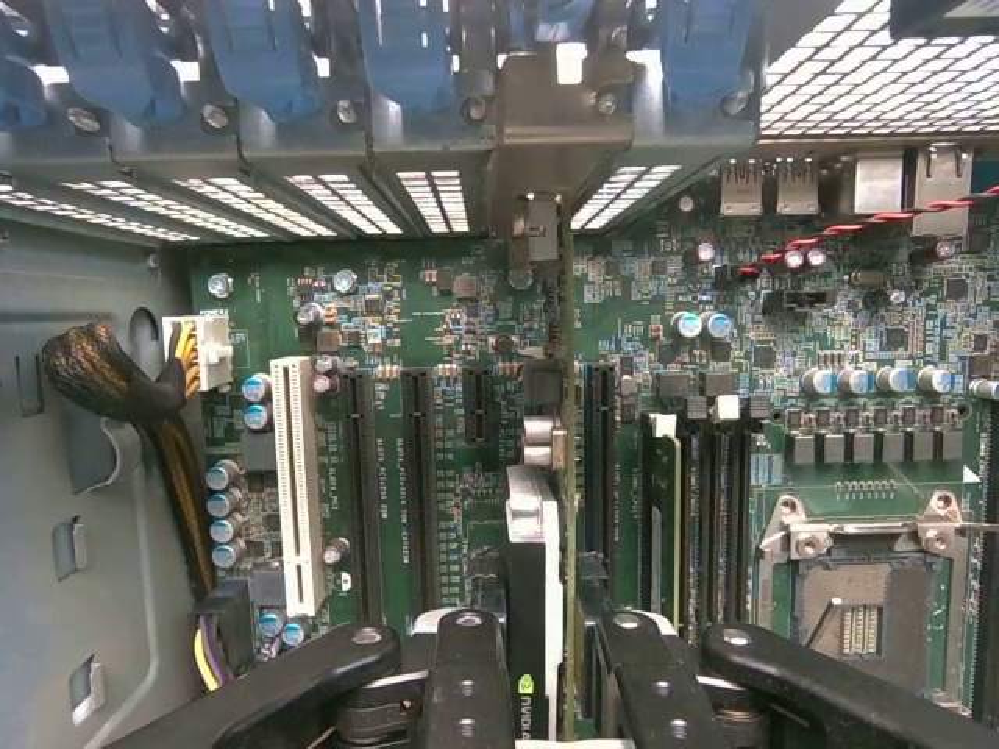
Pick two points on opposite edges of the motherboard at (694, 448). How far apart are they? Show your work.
Actual size ≈ 27.4 cm
Endpoints: (205, 426), (986, 462)
Size in pixels = √((986 - 205)² + (462 - 426)²) = 782 px
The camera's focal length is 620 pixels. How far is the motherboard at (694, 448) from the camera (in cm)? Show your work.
Depth = focal length · actual size / size in pixels = 620 · 27.4 / 782 = 21.7 cm
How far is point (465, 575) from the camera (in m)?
0.218
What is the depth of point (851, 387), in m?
0.207
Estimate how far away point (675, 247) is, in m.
0.206
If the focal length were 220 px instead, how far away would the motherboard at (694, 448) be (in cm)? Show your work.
Depth = focal length · actual size / size in pixels = 220 · 27.4 / 782 = 7.7 cm
